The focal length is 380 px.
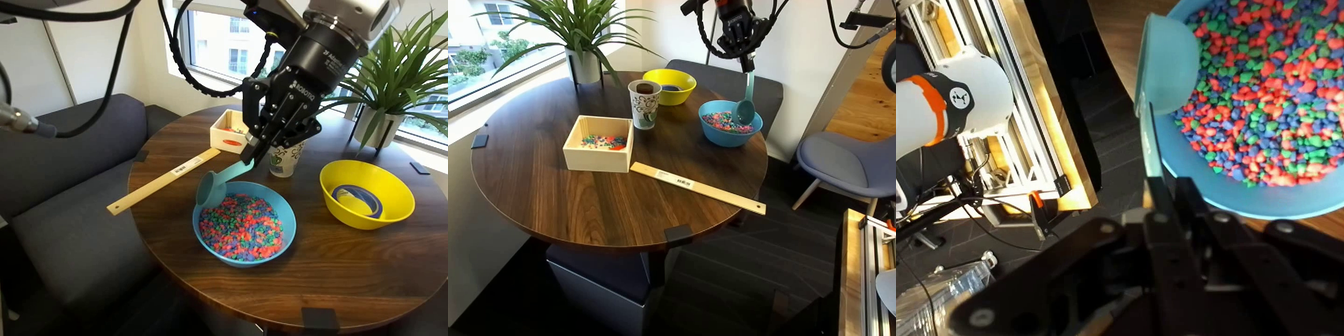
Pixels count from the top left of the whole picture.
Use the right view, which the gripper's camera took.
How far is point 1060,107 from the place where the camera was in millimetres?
772

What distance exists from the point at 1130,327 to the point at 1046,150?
2.367 feet

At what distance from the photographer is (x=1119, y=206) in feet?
6.208

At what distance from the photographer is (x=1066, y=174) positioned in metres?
0.806

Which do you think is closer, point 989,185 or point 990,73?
point 990,73

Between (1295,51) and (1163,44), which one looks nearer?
(1163,44)

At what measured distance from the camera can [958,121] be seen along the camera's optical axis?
26.20 inches

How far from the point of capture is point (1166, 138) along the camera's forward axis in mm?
318

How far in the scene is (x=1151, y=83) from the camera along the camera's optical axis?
211mm

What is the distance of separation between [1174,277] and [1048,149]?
716mm

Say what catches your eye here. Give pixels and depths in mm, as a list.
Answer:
- blue bowl [1288,201]: 282 mm

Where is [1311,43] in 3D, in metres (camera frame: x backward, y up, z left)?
(-0.260, 0.083, -0.127)

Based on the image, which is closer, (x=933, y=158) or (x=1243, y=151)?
(x=1243, y=151)

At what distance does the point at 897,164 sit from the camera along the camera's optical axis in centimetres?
74.3

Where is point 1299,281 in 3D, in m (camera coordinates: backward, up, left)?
(-0.093, -0.027, -0.042)

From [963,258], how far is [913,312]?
647 millimetres

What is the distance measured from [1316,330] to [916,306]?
2.925 m

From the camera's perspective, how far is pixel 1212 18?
0.884 ft
